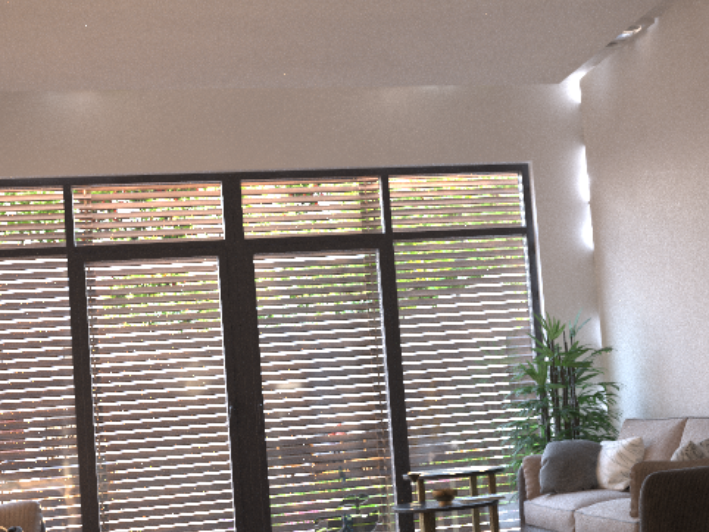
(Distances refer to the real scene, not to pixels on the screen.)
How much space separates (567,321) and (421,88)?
2083mm

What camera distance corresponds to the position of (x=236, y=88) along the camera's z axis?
9.66 metres

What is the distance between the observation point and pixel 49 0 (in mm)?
7213

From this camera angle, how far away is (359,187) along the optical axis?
9896 mm

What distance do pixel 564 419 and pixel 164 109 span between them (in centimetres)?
361

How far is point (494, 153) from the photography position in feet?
32.5

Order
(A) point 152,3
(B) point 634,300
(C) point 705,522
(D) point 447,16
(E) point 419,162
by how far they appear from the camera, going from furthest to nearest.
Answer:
(E) point 419,162
(B) point 634,300
(D) point 447,16
(A) point 152,3
(C) point 705,522

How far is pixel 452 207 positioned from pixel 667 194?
198 centimetres

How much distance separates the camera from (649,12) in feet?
27.6

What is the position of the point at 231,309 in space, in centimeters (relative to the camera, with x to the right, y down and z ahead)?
(-88, 32, 956)

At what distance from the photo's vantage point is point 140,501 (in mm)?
9367

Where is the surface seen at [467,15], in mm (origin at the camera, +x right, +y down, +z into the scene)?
(680, -1507, 7851)

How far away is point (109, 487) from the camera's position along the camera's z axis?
9.35 m

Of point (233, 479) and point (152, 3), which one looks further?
point (233, 479)

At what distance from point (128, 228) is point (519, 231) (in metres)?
2.92

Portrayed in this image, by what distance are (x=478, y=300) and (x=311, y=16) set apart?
305 centimetres

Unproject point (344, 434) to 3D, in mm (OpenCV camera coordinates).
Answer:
(-67, 1246, 9654)

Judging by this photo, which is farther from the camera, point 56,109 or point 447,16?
point 56,109

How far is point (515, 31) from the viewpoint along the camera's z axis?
8250 millimetres

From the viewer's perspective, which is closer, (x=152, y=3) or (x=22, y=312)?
(x=152, y=3)

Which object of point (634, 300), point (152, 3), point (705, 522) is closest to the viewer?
point (705, 522)

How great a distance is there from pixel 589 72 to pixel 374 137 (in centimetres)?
172

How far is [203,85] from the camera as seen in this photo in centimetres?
919
